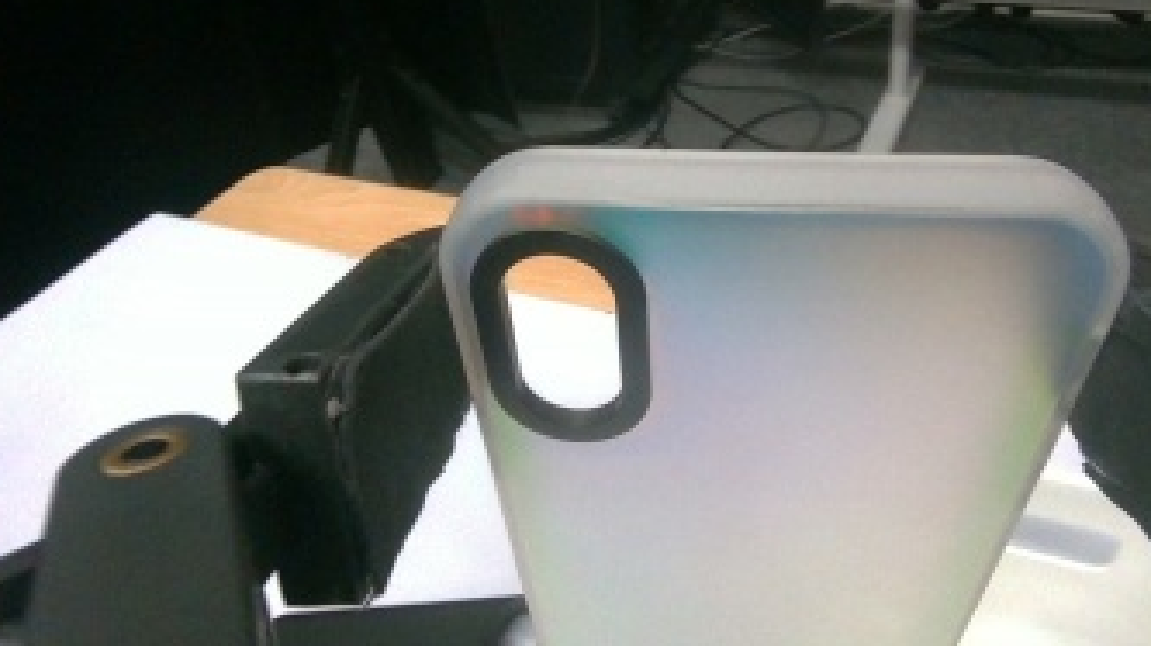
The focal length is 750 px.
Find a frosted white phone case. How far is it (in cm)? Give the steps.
Position in the image: (796, 402)
Edges: (475, 397), (1073, 397)
Size in pixels = 1073 - 475 = 598 px
Actual size ~ 6.4 cm
Depth = focal length * actual size / size in pixels = 750 * 6.4 / 598 = 8.0 cm
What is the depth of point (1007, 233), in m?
0.07
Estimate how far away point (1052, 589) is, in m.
0.26
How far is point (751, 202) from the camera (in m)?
0.07
